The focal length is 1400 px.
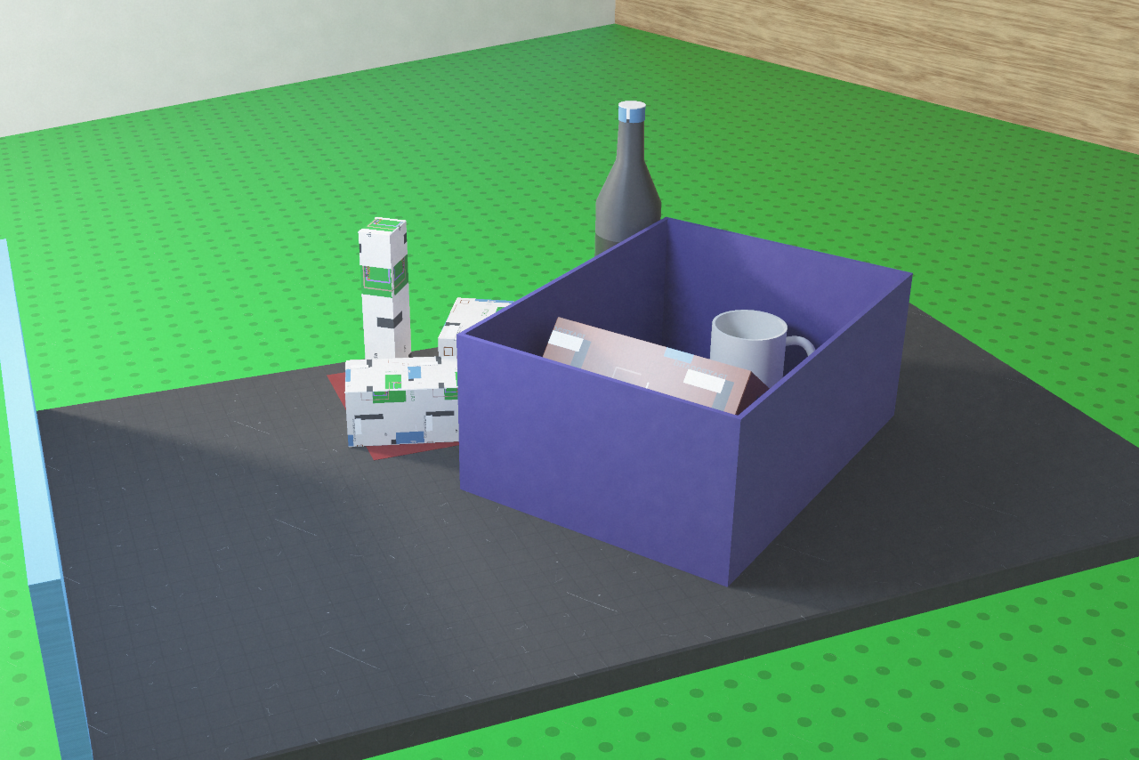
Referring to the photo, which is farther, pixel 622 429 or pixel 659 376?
pixel 659 376

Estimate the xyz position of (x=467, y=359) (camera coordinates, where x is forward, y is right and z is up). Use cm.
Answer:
(132.7, -9.7, 1.9)

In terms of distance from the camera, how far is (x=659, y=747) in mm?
2024

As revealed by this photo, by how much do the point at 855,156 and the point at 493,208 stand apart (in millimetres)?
1290

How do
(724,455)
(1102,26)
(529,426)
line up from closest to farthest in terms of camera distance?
(724,455) < (529,426) < (1102,26)

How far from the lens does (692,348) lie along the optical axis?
65.56 inches

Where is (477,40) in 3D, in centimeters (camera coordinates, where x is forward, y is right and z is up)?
(584.3, -38.5, 141.8)

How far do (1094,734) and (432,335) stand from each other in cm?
175.8

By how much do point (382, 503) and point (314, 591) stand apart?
15.5cm

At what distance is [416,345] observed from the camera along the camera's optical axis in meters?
3.236

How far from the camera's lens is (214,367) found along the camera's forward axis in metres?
3.116

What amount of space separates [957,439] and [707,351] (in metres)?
0.309

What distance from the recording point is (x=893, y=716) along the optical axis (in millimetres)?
2093

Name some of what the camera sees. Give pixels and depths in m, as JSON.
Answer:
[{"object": "box", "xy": [385, 288], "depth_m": 1.500}]

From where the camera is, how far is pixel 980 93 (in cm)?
503.8

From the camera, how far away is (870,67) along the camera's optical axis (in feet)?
17.584

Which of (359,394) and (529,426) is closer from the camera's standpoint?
(529,426)

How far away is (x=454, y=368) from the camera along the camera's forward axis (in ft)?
4.902
